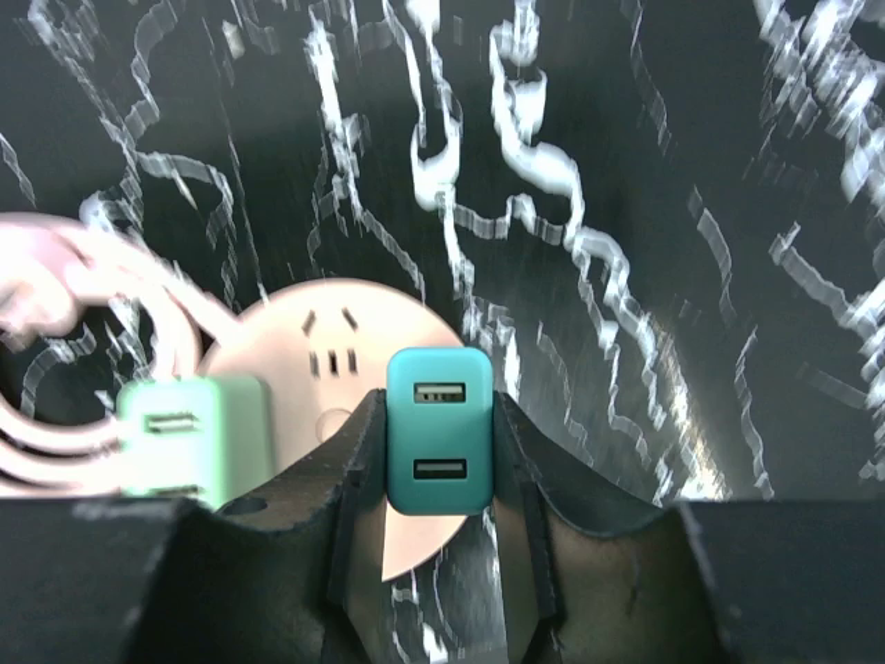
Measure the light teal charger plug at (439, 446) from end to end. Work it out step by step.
Actual size ~ 3.8 cm
Edge pixels: (439, 347), (439, 513)
Size in the image = 513 - 347 = 166 px
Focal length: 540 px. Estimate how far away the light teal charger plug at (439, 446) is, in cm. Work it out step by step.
Depth = focal length * actual size / size in the image = 540 * 3.8 / 166 = 12.4 cm
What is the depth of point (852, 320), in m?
0.214
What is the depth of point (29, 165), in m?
0.209
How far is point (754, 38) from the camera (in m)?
0.223
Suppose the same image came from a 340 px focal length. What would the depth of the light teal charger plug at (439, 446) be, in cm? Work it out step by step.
Depth = focal length * actual size / size in the image = 340 * 3.8 / 166 = 7.8 cm
